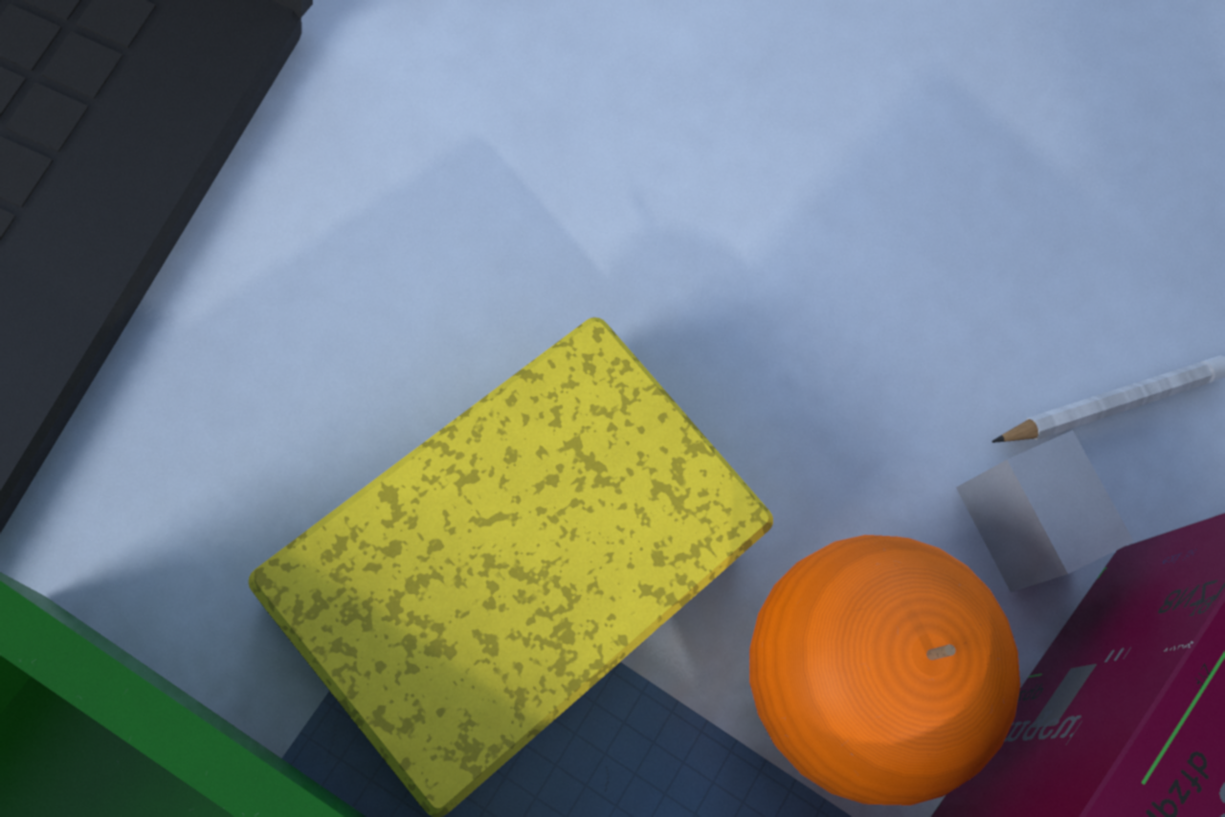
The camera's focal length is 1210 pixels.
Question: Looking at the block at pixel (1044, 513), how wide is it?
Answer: 0.038 m

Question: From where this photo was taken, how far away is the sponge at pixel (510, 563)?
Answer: 0.300 m

